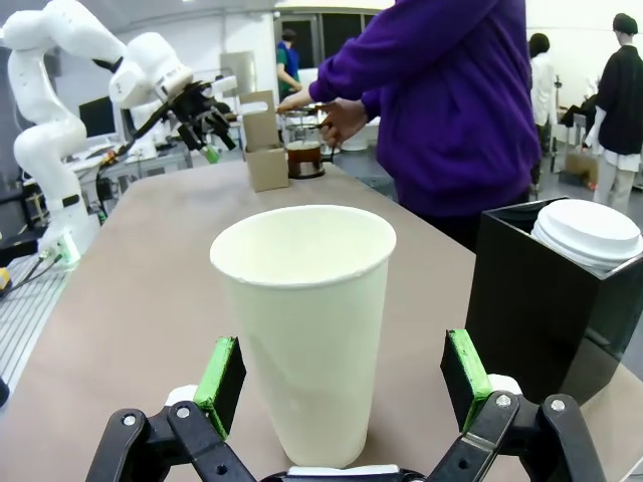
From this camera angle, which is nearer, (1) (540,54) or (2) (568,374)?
(2) (568,374)

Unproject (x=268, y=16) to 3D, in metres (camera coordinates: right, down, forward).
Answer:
(-0.933, -4.121, 5.504)

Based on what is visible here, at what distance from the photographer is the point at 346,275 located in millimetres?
141

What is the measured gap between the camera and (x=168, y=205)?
79.2cm

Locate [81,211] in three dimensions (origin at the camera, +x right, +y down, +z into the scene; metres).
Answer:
(-0.663, -0.106, 0.857)

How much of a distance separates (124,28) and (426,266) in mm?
6755

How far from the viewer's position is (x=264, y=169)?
2.619 ft

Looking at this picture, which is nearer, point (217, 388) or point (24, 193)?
point (217, 388)

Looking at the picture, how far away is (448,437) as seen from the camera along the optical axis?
0.236m

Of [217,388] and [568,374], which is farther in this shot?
[568,374]

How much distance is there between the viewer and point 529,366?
22.2 centimetres

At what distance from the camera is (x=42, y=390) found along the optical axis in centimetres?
28.3

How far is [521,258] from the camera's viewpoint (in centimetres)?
21.6

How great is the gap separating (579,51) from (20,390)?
7136mm

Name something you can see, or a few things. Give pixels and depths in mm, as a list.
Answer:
- cup (300, 331): 149 mm

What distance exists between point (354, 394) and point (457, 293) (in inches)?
10.42

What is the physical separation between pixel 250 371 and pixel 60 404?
20.2 centimetres

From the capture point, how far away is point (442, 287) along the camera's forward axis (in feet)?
1.373
